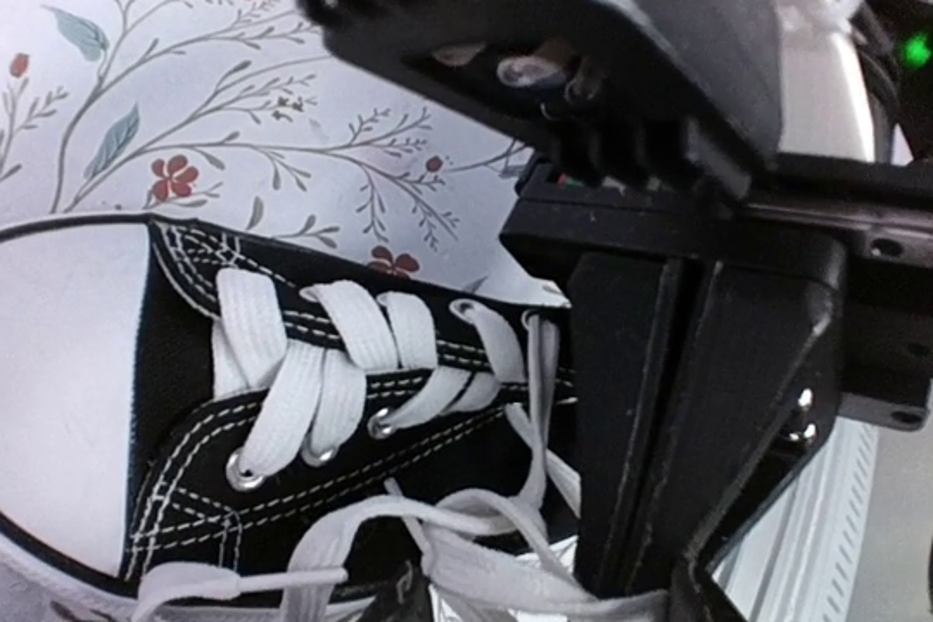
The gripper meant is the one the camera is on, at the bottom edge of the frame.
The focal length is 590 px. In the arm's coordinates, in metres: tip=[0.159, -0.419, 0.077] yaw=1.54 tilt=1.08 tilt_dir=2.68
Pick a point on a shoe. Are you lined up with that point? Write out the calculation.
Shoe: pixel (216, 387)
Where the gripper would land if it went straight down: (549, 592)
Offset right in the picture ≈ -0.057 m
Offset up in the picture ≈ 0.033 m
Picture right, in the arm's axes = (cos(yaw), sin(yaw)) = (cos(1.54), sin(1.54)) = (0.031, 1.000)
Picture up, in the arm's axes = (-sin(yaw), cos(yaw)) = (-1.000, 0.031)
Move = offset right × picture right + offset up × picture up = -0.057 × (0.031, 1.000) + 0.033 × (-1.000, 0.031) = (-0.035, -0.056) m
Goal = tip + move = (0.159, -0.419) + (-0.035, -0.056) = (0.124, -0.475) m
Length of the move = √((-0.035)² + (-0.056)²) = 0.066 m
Lined up (within 0.02 m)? 0.066 ≥ 0.02, so no
